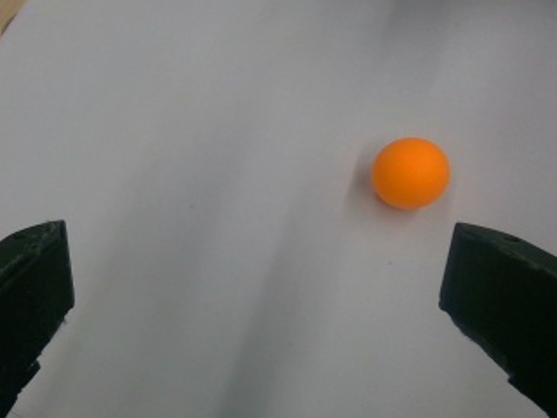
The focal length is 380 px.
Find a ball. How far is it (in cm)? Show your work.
Position in the image: (411, 171)
Edges: (409, 138), (409, 209)
Apparent span = 209 - 138 = 71 px
Actual span ~ 3.9 cm
Depth = focal length * actual span / apparent span = 380 * 3.9 / 71 = 20.9 cm
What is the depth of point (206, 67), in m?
0.299
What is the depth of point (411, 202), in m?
0.207
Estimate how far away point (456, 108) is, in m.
0.249
